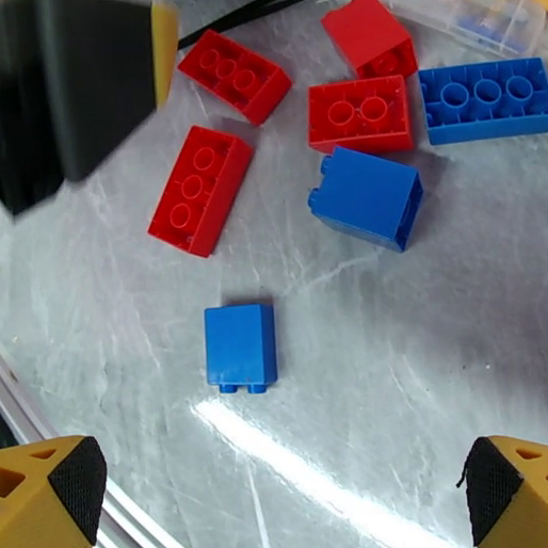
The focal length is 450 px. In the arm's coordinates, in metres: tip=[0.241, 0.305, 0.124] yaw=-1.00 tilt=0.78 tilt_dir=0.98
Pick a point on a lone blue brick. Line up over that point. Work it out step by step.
Lone blue brick: at (241, 343)
Where the gripper would land: (381, 403)
Error right in the image ≈ -0.063 m
Error up in the image ≈ 0.029 m
Image right, in the arm's axes = (cos(yaw), sin(yaw)) = (cos(-1.00), sin(-1.00)) = (0.540, -0.841)
Image up, in the arm's axes = (-sin(yaw), cos(yaw)) = (0.841, 0.540)
Move = error right · image right + error up · image up = -0.063 · (0.540, -0.841) + 0.029 · (0.841, 0.540) = (-0.010, 0.069) m
Goal = tip + move = (0.241, 0.305) + (-0.010, 0.069) = (0.231, 0.374) m
Distance to move = √((-0.010)² + 0.069²) = 0.070 m
Lined up before the move (within 0.02 m)? 0.070 ≥ 0.02, so no
